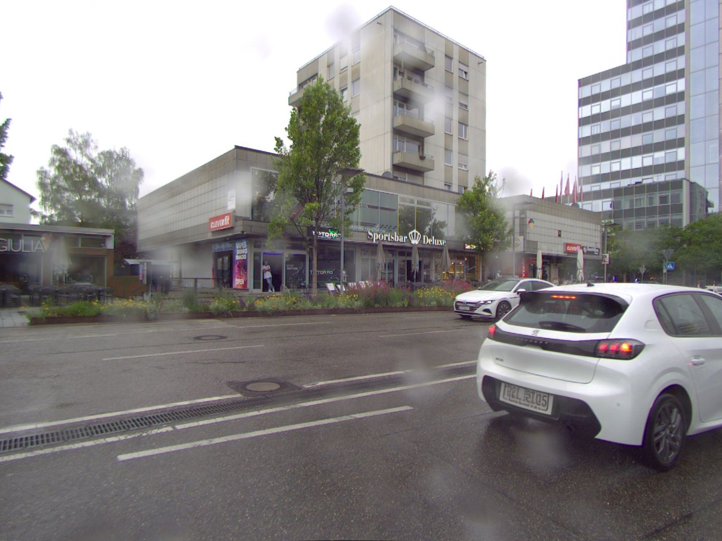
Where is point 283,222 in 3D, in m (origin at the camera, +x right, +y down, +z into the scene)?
(-3.95, -2.35, 22.53)

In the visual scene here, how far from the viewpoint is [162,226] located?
33.6m

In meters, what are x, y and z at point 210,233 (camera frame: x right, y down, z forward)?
(-9.01, -2.11, 26.28)

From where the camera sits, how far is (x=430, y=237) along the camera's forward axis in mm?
33114

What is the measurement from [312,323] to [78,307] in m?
6.68

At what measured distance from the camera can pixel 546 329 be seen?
3516 millimetres

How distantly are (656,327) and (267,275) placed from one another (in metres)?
23.1

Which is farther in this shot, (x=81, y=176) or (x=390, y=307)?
(x=81, y=176)

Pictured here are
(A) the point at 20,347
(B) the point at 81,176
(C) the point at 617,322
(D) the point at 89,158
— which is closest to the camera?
(C) the point at 617,322

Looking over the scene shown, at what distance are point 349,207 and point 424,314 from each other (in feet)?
32.6

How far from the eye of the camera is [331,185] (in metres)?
25.5

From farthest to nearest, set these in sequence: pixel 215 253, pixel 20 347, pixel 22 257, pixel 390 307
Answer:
pixel 22 257, pixel 215 253, pixel 390 307, pixel 20 347

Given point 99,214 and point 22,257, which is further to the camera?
point 99,214

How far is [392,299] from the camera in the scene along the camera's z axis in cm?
1766

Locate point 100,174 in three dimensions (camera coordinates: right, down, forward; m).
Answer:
(-38.14, -13.54, 64.05)

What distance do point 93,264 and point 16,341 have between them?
79.2 ft

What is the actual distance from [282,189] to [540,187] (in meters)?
37.4

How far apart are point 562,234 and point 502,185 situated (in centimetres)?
1302

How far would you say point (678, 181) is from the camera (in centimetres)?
6906

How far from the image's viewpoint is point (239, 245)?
83.3ft

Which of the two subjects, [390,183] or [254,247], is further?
[390,183]

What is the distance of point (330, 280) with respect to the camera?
24450 mm

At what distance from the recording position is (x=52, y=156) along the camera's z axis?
2243 inches
